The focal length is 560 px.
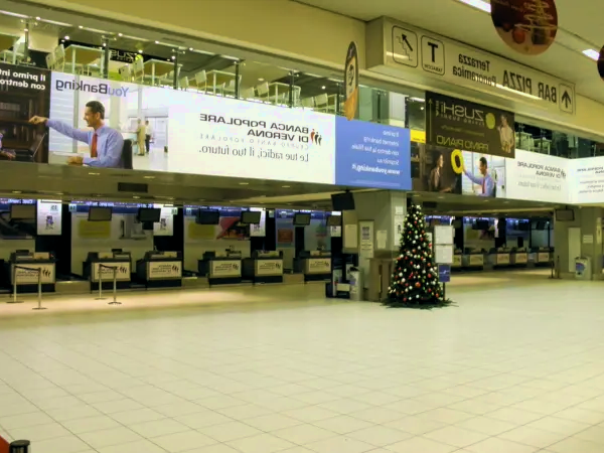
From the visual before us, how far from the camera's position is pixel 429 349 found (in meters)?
7.29

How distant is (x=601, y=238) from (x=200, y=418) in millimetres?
19687

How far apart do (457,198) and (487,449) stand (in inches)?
576

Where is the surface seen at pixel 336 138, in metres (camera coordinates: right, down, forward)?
(0.74, -1.87, 11.92)

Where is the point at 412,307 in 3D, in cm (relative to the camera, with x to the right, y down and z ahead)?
(237, 174, 1202)

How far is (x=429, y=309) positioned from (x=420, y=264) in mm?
1095

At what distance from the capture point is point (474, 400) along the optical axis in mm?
4858

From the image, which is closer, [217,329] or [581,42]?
[581,42]

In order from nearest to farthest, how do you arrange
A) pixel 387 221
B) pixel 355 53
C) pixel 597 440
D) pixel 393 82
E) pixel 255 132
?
pixel 597 440 < pixel 355 53 < pixel 393 82 < pixel 255 132 < pixel 387 221

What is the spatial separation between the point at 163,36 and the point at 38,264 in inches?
445

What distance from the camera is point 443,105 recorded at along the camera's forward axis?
7.55 metres

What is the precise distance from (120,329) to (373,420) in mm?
5957

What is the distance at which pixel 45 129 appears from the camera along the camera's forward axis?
28.4ft

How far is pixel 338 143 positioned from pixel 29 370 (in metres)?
7.69

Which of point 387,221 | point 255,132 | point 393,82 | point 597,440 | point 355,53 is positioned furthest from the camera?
point 387,221

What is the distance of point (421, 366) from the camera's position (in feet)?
20.5

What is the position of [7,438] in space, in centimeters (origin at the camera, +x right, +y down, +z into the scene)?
(-204, 147, 390)

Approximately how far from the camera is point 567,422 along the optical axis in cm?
419

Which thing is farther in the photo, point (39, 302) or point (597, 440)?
point (39, 302)

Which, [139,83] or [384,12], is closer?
[384,12]

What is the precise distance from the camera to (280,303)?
1312cm

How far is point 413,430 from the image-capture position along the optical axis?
4.04 metres

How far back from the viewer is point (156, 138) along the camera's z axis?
9.51 meters
